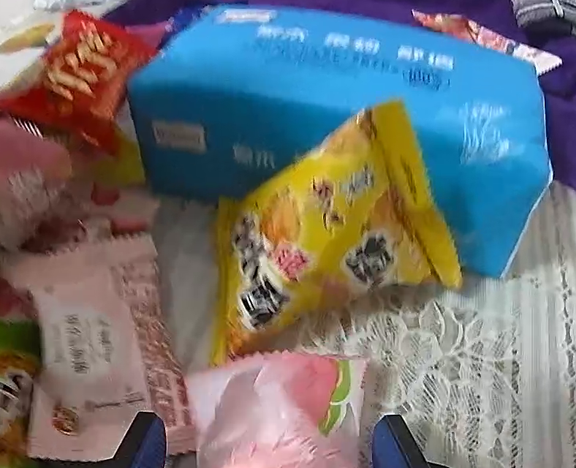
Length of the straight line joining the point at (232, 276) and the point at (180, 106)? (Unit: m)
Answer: Approximately 0.068 metres.
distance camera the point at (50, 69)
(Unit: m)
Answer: Approximately 0.145 metres.
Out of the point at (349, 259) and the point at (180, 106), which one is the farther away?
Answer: The point at (180, 106).
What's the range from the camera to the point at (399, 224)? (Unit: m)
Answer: Approximately 0.130 metres.
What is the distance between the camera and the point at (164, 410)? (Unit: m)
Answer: Approximately 0.119 metres.
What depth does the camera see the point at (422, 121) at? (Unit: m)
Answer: Approximately 0.134 metres.
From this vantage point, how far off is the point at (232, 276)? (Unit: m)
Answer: Approximately 0.139 metres.
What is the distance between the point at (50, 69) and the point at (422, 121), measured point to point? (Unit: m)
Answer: Approximately 0.132 metres.
